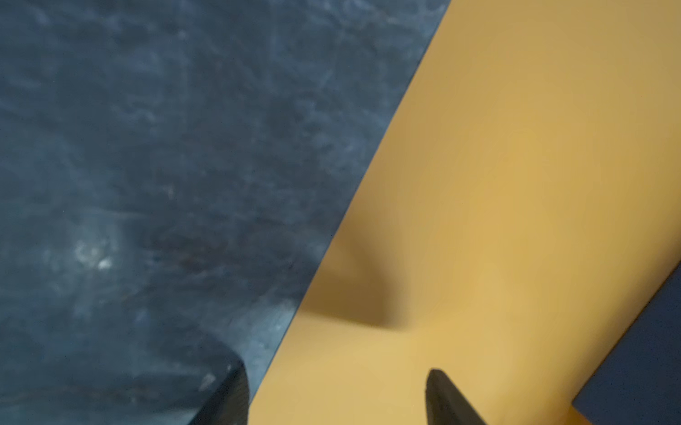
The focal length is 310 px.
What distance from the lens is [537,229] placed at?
11.8cm

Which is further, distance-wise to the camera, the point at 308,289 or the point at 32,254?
the point at 308,289

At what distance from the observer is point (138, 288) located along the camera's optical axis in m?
0.07

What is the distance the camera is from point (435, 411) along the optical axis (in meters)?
0.09

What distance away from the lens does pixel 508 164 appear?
10.2cm

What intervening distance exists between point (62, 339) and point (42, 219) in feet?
0.10

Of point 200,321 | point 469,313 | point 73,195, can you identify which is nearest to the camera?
point 73,195

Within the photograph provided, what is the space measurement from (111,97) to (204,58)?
0.02m

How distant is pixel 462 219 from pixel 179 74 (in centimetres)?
8.9

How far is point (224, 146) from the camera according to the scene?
0.231 ft

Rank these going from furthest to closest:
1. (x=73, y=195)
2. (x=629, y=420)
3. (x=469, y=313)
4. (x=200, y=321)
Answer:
(x=629, y=420) → (x=469, y=313) → (x=200, y=321) → (x=73, y=195)

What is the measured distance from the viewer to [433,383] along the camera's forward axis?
9.2 centimetres

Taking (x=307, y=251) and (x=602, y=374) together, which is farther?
(x=602, y=374)

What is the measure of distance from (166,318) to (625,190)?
17.2cm

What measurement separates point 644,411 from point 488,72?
0.20 m

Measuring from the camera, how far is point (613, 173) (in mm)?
122

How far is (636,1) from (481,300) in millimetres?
101

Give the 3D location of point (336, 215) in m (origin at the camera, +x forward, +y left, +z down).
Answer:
(0.087, 0.001, 0.001)

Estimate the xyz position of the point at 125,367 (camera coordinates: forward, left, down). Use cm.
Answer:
(7.9, 5.8, 3.9)

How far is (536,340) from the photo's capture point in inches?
5.74

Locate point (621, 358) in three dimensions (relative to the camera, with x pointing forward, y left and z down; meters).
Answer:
(0.178, -0.158, 0.077)

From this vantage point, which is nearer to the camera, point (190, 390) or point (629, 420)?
point (190, 390)

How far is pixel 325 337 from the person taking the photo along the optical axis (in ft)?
0.33
